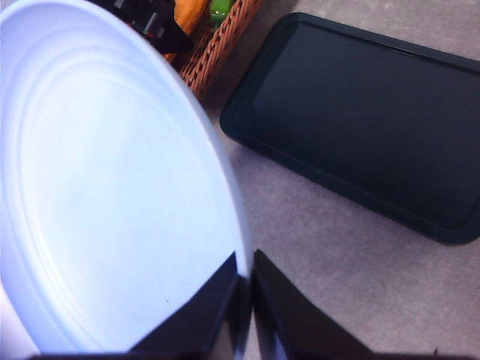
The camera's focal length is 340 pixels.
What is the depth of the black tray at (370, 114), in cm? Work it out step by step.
Physical span: about 16.6 cm
Opposite edges: (341, 194), (412, 43)
Span in the image = sqrt((412 - 341)^2 + (194 - 43)^2) = 167 px
Distance = focal length * physical span / span in the image = 340 * 16.6 / 167 = 33.8 cm
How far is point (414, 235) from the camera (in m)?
0.29
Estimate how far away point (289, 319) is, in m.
0.07
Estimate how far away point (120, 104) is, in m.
0.15
